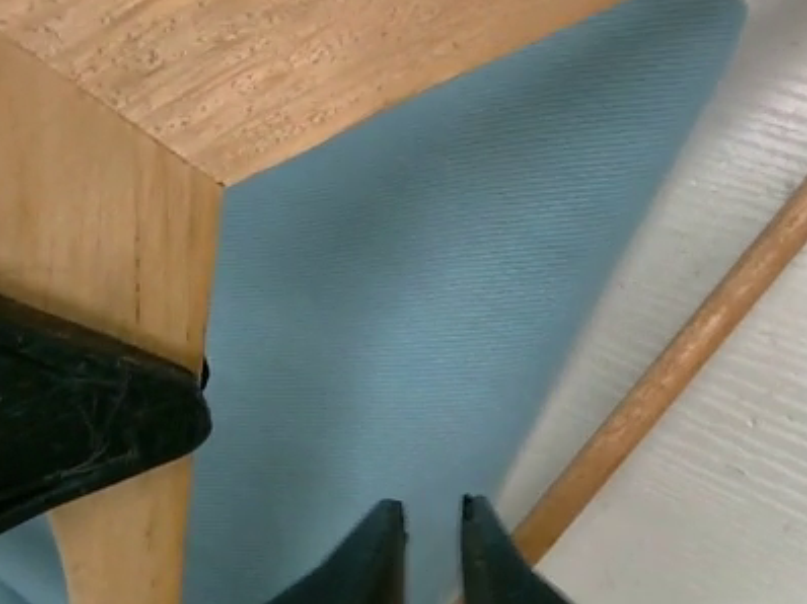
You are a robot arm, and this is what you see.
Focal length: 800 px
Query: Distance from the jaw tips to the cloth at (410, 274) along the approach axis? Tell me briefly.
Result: 9 cm forward.
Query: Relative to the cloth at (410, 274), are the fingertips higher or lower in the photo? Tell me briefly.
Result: In the photo, the fingertips appear lower than the cloth at (410, 274).
